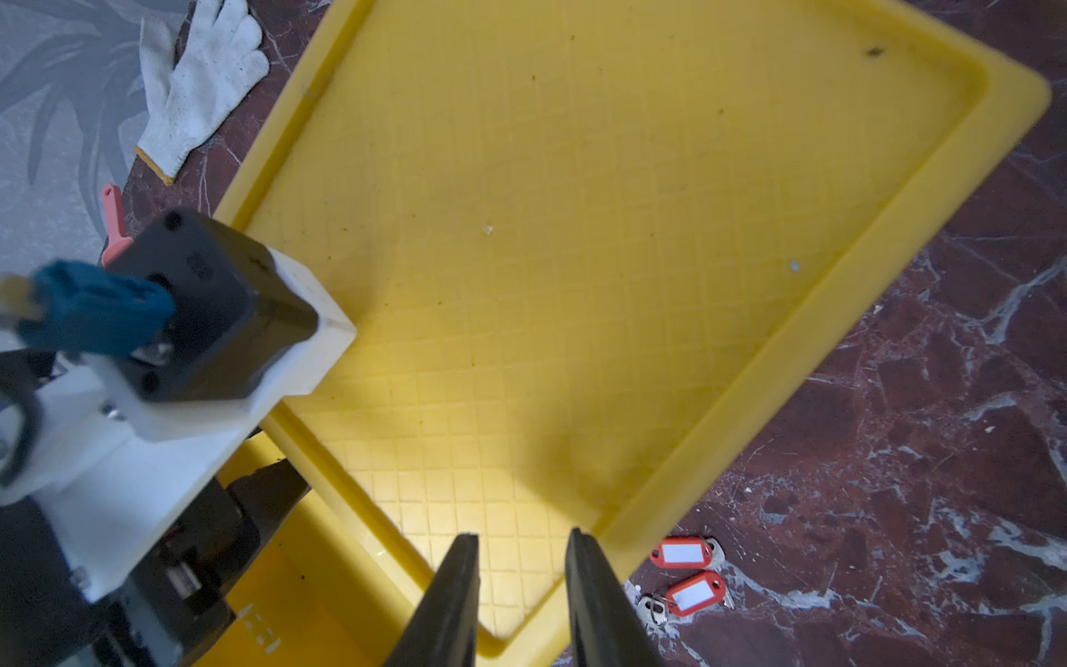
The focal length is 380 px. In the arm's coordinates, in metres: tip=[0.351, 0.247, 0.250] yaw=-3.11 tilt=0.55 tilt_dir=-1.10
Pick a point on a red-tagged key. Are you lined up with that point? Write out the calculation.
Red-tagged key: at (702, 591)
Going straight down, the gripper lands at: (538, 518)
Error right in the image ≈ 0.089 m
Error up in the image ≈ -0.135 m
Image right, in the arm's axes = (cos(yaw), sin(yaw)) = (cos(-3.11), sin(-3.11)) = (-1.000, -0.032)
Image up, in the arm's axes = (-sin(yaw), cos(yaw)) = (0.032, -1.000)
Move = error right * image right + error up * image up = 0.089 * (-1.000, -0.032) + (-0.135) * (0.032, -1.000) = (-0.093, 0.132) m
Target = tip + move = (0.351, 0.247) + (-0.093, 0.132) = (0.258, 0.379) m
Distance to move = sqrt((-0.093)^2 + 0.132^2) = 0.161 m
Lined up (within 0.02 m)? 0.161 >= 0.02, so no
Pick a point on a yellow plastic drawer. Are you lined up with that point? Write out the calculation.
Yellow plastic drawer: at (602, 204)
Going straight down, the gripper lands at: (538, 518)
Error right in the image ≈ 0.019 m
Error up in the image ≈ 0.086 m
Image right, in the arm's axes = (cos(yaw), sin(yaw)) = (cos(-3.11), sin(-3.11)) = (-1.000, -0.032)
Image up, in the arm's axes = (-sin(yaw), cos(yaw)) = (0.032, -1.000)
Move = error right * image right + error up * image up = 0.019 * (-1.000, -0.032) + 0.086 * (0.032, -1.000) = (-0.016, -0.087) m
Target = tip + move = (0.351, 0.247) + (-0.016, -0.087) = (0.335, 0.160) m
Distance to move = sqrt((-0.016)^2 + (-0.087)^2) = 0.088 m
Lined up (within 0.02 m)? 0.088 >= 0.02, so no
